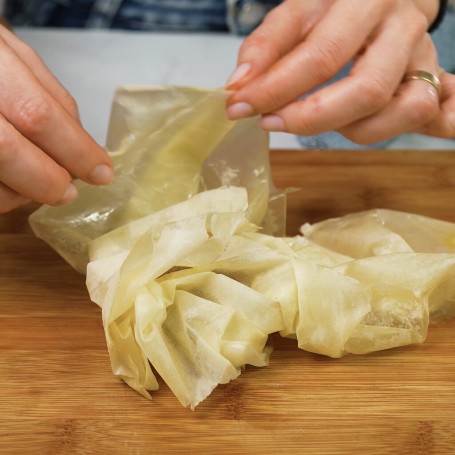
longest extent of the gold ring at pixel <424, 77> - 2 cm
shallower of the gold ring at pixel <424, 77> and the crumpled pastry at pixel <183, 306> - the crumpled pastry
